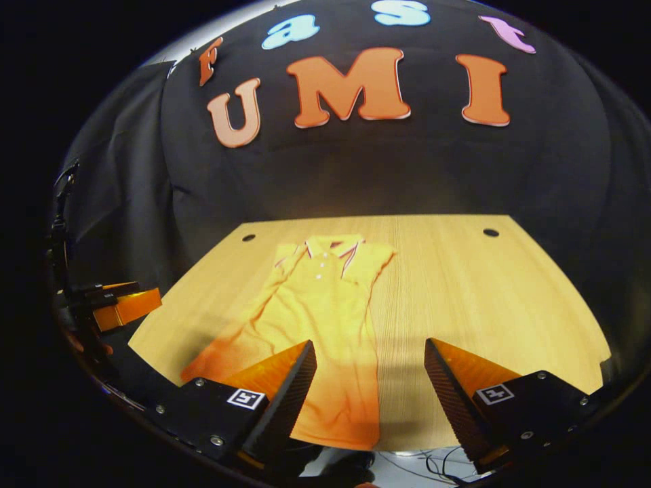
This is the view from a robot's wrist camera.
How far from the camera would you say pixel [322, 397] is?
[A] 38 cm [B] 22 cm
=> [B]
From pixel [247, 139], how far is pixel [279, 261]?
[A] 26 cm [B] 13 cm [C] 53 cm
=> [C]
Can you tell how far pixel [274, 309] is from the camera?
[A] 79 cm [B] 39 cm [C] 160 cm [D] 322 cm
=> [B]
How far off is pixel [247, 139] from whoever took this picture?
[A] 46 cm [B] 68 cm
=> [B]
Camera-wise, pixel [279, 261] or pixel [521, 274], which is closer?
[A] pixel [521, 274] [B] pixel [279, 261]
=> [A]
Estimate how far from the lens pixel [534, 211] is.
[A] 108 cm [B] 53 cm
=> [B]
